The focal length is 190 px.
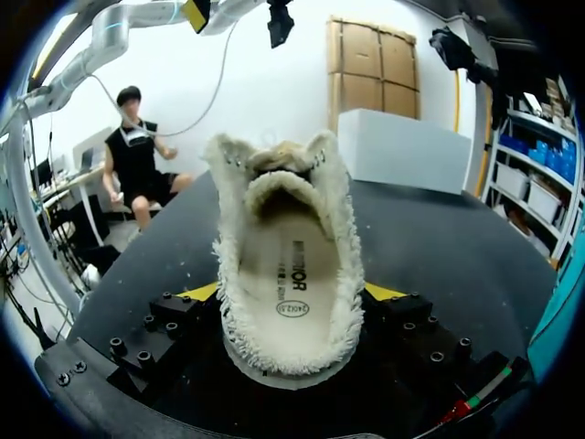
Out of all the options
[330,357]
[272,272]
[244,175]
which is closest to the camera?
[330,357]

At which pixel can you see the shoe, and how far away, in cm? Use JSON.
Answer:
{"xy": [288, 248], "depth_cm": 13.5}

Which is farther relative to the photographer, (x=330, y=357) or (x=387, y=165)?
(x=387, y=165)

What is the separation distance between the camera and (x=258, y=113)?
1382mm

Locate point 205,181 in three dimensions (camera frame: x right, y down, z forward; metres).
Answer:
(-0.179, -0.073, 0.365)

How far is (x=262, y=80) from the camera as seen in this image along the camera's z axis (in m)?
1.25

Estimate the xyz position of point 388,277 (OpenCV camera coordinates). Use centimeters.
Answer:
(7.8, 5.0, 14.0)

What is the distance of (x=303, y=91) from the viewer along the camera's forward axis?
129.7 centimetres

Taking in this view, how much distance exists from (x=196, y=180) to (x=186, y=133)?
4.774 ft

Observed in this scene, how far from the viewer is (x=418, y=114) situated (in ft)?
4.08

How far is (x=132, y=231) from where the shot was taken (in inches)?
58.87

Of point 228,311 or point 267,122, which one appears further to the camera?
point 267,122

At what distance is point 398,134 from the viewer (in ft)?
1.01

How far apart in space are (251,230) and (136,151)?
1391 mm

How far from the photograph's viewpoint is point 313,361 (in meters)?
0.06

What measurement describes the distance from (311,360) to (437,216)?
28.4cm

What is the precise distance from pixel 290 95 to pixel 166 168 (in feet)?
4.38

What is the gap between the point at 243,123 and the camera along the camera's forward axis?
1.42 m
